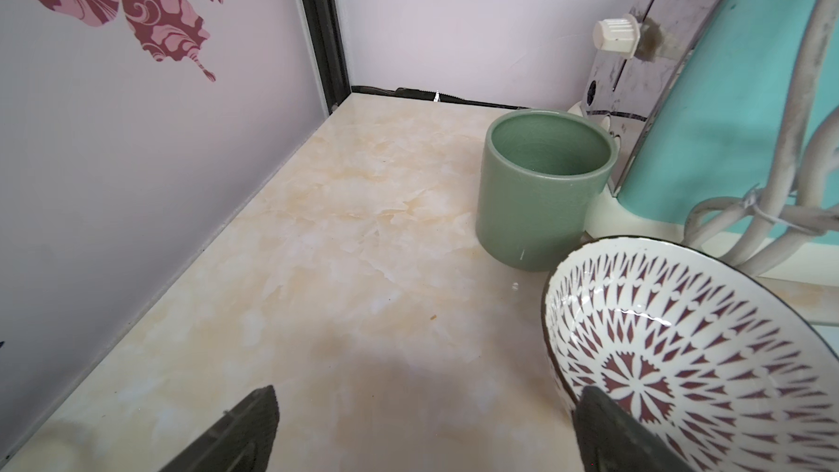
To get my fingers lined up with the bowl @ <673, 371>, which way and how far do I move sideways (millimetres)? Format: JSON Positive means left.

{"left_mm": -126}

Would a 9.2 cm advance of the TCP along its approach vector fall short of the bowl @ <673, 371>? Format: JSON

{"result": false}

